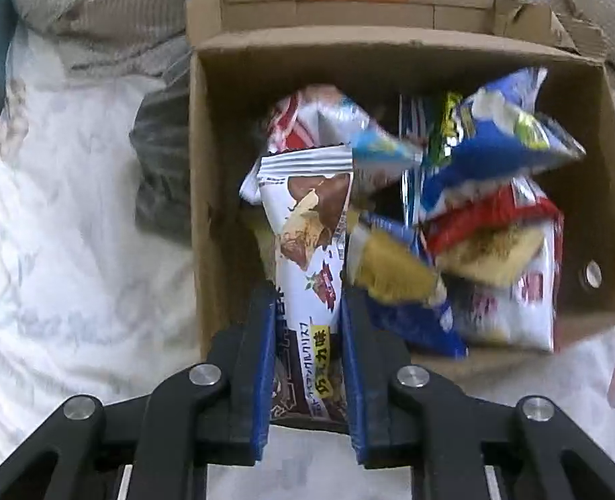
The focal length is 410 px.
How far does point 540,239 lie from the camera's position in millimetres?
237

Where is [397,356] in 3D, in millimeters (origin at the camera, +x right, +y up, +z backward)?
(20, -25, -91)

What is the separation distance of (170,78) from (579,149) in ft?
0.98

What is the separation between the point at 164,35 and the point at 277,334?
408 millimetres

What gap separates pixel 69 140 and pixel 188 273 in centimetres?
20.4

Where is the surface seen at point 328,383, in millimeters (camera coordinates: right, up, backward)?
(6, -37, -111)

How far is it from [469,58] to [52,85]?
444 millimetres

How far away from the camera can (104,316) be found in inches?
11.70

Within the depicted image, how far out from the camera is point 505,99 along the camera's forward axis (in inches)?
7.53

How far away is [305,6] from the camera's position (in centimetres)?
34.0

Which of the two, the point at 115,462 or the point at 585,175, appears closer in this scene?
the point at 115,462

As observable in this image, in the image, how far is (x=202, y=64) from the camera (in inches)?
8.13

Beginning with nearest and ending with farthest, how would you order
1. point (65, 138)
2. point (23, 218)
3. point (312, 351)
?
1. point (312, 351)
2. point (23, 218)
3. point (65, 138)

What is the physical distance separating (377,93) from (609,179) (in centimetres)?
18.3

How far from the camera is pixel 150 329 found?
0.29 metres

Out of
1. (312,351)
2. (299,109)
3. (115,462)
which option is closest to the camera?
(115,462)

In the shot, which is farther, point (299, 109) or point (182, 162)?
point (182, 162)

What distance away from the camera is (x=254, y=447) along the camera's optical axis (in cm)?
7.2

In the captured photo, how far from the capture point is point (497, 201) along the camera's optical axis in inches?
9.45

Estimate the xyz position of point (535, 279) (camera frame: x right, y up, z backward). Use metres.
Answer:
(0.139, -0.022, -0.227)

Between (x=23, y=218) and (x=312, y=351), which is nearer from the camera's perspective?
(x=312, y=351)

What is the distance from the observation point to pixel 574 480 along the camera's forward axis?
0.05 meters

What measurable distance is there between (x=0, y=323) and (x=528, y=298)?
0.41 m
